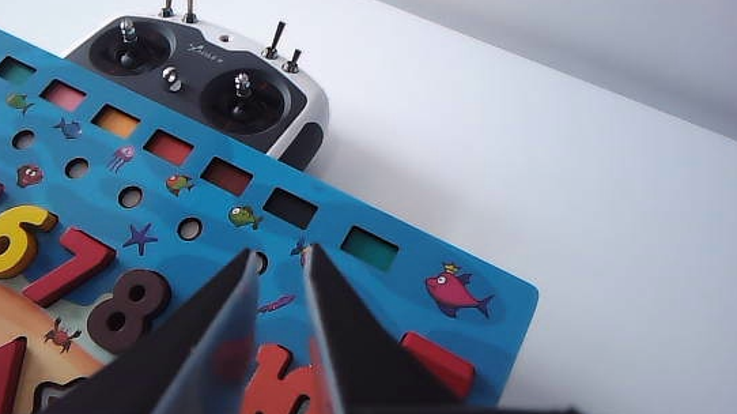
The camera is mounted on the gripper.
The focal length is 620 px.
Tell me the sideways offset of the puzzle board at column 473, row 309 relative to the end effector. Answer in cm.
right: 7.9 cm

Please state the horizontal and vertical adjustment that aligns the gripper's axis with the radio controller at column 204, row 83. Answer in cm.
left: 6.0 cm, then down: 3.8 cm

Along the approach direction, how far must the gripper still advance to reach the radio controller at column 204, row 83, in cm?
24.6 cm

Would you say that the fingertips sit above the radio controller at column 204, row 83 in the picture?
no

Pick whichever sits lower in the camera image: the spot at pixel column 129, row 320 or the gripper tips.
the spot at pixel column 129, row 320

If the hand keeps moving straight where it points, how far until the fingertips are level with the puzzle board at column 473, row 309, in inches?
4.3 in

